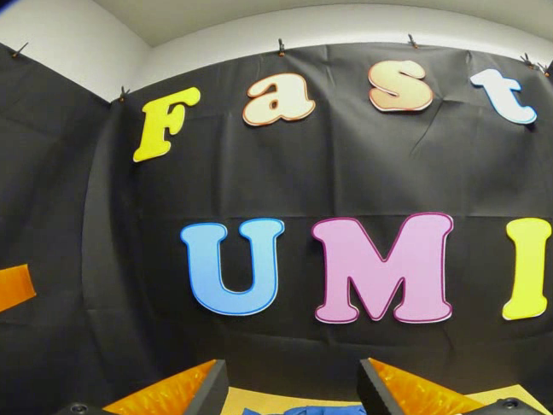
- measured depth of the point at (x=169, y=248): 84 cm
- estimated 3D distance, the point at (x=381, y=213) to the point at (x=337, y=131): 29 cm
- closest between the point at (x=337, y=131) and the point at (x=428, y=276): the point at (x=428, y=276)
- the point at (x=132, y=293) z-depth: 82 cm
- the point at (x=268, y=229) z-depth: 74 cm
- range to the point at (x=488, y=116): 62 cm
- lens-to-point at (x=381, y=213) distance: 66 cm
